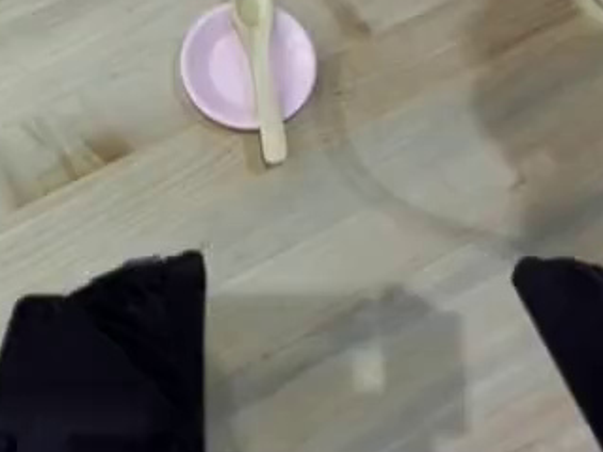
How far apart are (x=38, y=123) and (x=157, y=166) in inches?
2.93

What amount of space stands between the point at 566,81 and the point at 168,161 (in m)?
0.247

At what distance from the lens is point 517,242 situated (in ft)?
1.380

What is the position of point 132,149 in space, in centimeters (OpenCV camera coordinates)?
(-9.8, -4.5, 39.2)

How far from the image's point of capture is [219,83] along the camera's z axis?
15.88 inches

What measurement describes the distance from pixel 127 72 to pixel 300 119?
10.7 centimetres

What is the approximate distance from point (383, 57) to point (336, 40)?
0.030 meters

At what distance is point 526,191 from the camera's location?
42.7cm

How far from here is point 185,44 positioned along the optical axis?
398 millimetres

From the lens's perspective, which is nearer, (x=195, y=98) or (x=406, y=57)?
(x=195, y=98)

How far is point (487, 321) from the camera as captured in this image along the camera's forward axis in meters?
0.409

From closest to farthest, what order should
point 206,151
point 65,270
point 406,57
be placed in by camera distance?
point 65,270, point 206,151, point 406,57

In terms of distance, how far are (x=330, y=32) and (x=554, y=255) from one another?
0.186 metres

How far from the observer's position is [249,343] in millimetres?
384

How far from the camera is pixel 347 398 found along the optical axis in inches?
15.28

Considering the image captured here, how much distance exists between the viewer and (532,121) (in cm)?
43.5

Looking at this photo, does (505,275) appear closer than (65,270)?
No

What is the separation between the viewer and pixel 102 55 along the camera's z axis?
39.9 centimetres

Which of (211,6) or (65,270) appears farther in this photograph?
(211,6)

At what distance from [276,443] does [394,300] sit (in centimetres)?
10.4

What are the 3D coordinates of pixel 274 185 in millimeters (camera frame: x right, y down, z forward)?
(-16, -24, 402)

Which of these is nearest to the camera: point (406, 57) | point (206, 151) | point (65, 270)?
point (65, 270)

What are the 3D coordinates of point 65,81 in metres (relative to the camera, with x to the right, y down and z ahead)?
(-0.140, -0.086, 0.392)
